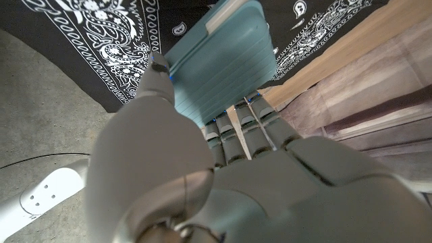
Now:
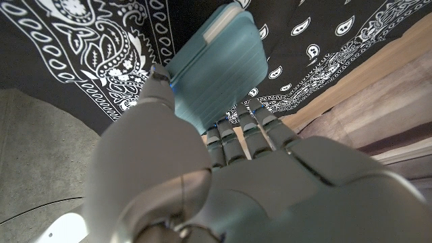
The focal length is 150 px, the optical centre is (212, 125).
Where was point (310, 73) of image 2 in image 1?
[297, 38]
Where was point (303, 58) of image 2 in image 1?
[290, 15]
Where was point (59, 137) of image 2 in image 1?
[38, 100]
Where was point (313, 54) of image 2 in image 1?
[300, 12]
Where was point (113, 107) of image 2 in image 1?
[92, 52]
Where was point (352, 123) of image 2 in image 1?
[333, 98]
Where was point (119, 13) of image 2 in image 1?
out of view
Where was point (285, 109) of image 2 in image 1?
[272, 78]
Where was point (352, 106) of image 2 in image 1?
[335, 81]
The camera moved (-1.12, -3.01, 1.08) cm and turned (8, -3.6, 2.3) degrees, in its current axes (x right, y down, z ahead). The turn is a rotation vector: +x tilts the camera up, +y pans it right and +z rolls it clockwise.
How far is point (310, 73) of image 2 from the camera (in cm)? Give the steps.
Same point in image 1: (297, 38)
Lens distortion: small, but non-square pixels can throw off triangulation
Depth by eye ~ 28.9 cm
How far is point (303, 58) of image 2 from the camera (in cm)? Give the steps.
Same point in image 1: (290, 15)
Lens distortion: small, but non-square pixels can throw off triangulation
Depth by eye ~ 23.5 cm
